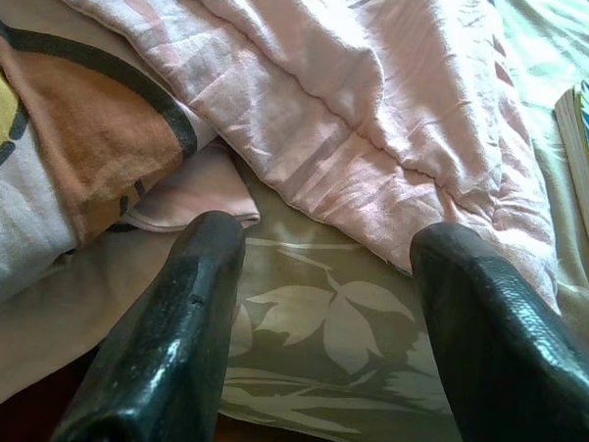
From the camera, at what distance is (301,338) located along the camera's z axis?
8.90 inches

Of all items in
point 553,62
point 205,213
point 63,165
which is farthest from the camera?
point 553,62

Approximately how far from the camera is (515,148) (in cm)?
23.1

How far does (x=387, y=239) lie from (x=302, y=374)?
0.109m

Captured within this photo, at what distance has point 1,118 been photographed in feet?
0.508

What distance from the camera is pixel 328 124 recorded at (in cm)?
22.4

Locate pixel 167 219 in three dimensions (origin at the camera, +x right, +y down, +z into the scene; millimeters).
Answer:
(-66, -1, 202)

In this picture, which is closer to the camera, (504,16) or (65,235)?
(65,235)

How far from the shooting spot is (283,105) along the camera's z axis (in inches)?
8.45

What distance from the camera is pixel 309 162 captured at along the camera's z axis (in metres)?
0.221

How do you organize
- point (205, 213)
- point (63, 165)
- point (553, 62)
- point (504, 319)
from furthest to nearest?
point (553, 62), point (63, 165), point (205, 213), point (504, 319)

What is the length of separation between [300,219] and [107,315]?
11.8cm

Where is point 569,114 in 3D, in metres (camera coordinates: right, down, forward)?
(0.190, -0.074, 0.267)

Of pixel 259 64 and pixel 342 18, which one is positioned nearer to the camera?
pixel 259 64

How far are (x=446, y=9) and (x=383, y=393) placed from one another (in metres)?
0.248

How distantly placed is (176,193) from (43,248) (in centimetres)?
6.4

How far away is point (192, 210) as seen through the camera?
205 mm

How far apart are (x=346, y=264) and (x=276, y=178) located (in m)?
0.061

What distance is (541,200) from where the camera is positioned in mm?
217

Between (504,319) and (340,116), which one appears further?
(340,116)

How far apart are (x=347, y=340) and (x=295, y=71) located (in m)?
0.153

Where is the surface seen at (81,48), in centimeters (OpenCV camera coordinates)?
(-9.5, -7.7, 17.4)

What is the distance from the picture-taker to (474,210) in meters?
0.205
